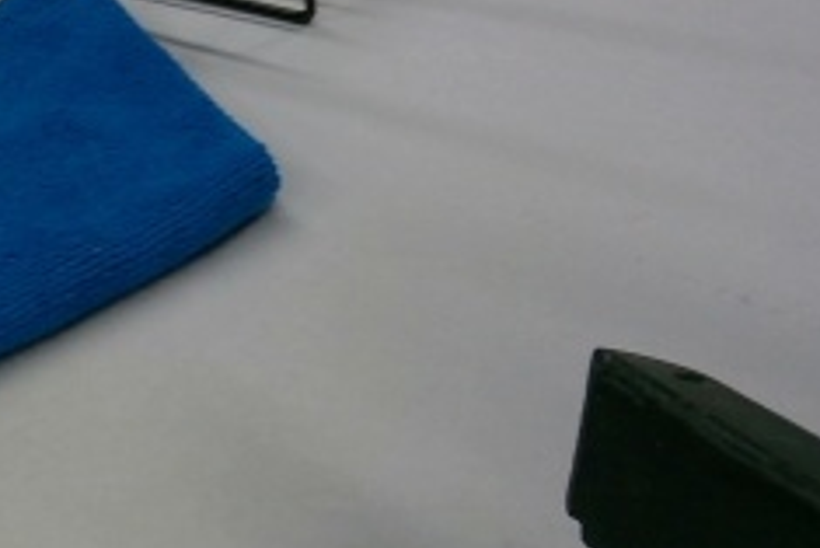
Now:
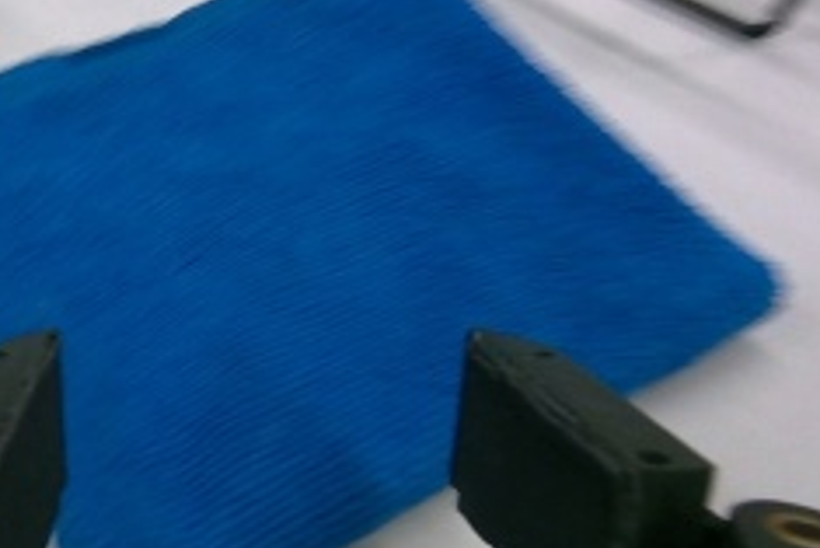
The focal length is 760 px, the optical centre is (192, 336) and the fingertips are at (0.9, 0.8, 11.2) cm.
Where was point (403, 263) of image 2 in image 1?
[30, 192]
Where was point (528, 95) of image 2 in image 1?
[143, 66]
